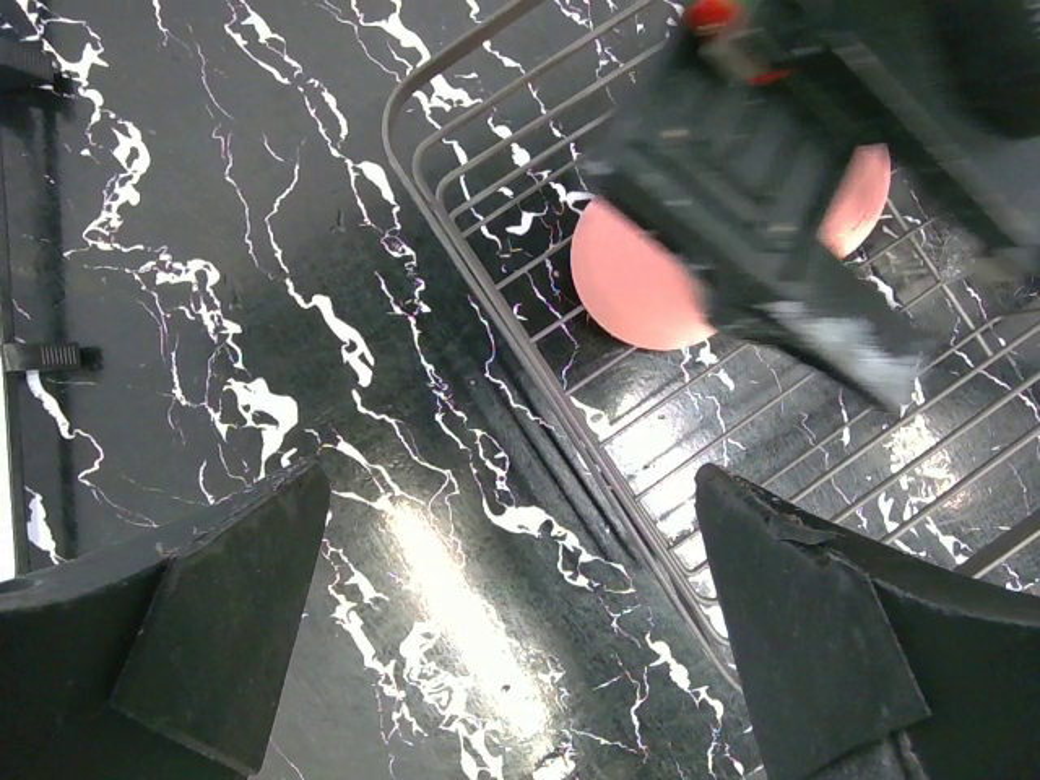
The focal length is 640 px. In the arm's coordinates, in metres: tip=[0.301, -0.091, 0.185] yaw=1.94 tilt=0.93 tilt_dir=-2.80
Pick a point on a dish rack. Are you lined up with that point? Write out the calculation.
Dish rack: pixel (936, 480)
Where the gripper would land if lowered vertically: (502, 456)
Error right in the image ~ 0.233 m
Error up in the image ~ -0.011 m
Image right, in the arm's axes = (cos(yaw), sin(yaw)) = (cos(1.94), sin(1.94)) = (-0.361, 0.933)
Image up, in the arm's axes = (-sin(yaw), cos(yaw)) = (-0.933, -0.361)
Move = error right * image right + error up * image up = 0.233 * (-0.361, 0.933) + (-0.011) * (-0.933, -0.361) = (-0.074, 0.221) m
Target = tip + move = (0.301, -0.091) + (-0.074, 0.221) = (0.227, 0.130) m
Distance to move = sqrt((-0.074)**2 + 0.221**2) = 0.233 m
Lined up (within 0.02 m)? 0.233 >= 0.02, so no
